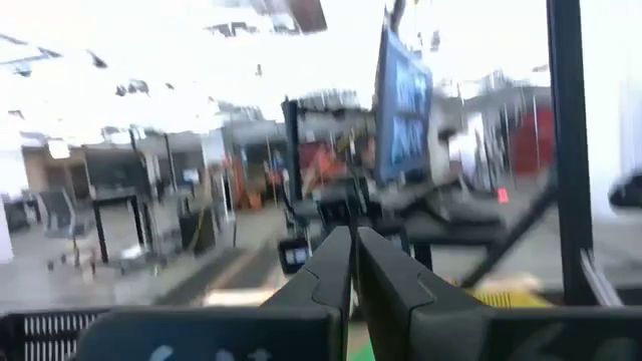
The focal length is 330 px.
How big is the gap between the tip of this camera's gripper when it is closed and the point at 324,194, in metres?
0.358

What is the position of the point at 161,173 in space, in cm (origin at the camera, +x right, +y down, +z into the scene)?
(-207.6, -12.0, 412.2)

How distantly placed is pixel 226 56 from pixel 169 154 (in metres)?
1.470

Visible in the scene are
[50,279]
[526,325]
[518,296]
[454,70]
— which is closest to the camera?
[526,325]

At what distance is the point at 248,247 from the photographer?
4.042m

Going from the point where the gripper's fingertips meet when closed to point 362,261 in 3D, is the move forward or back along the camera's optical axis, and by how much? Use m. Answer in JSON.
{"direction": "back", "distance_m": 0.021}

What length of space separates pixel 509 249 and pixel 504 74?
3.137 metres

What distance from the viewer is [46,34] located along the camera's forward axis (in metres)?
3.357

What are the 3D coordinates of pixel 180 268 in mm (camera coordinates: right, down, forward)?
(-1611, 951, 3621)

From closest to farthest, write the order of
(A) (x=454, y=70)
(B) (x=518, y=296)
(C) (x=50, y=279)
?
1. (B) (x=518, y=296)
2. (A) (x=454, y=70)
3. (C) (x=50, y=279)

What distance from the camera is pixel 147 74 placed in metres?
3.730

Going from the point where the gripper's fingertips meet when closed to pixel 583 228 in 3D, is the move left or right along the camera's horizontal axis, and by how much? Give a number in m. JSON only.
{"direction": "right", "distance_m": 0.404}

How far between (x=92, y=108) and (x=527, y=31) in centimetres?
479.4

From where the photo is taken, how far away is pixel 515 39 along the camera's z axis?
2.996 m

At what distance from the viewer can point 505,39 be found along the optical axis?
9.877 feet

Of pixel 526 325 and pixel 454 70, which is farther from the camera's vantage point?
pixel 454 70

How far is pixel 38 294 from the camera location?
130.36 inches

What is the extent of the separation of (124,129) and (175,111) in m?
0.670

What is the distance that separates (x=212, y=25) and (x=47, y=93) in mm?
2225

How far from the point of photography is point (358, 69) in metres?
3.477

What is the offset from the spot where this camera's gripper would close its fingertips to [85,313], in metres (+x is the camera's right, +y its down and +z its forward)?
(-0.239, 0.106, 0.199)

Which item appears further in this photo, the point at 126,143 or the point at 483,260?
the point at 126,143

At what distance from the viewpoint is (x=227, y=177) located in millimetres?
4225

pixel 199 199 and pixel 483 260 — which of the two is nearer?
pixel 483 260

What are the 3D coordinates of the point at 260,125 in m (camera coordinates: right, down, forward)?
(-0.807, -0.731, 4.127)

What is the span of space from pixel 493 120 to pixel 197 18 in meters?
3.176

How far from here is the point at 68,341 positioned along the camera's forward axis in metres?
0.307
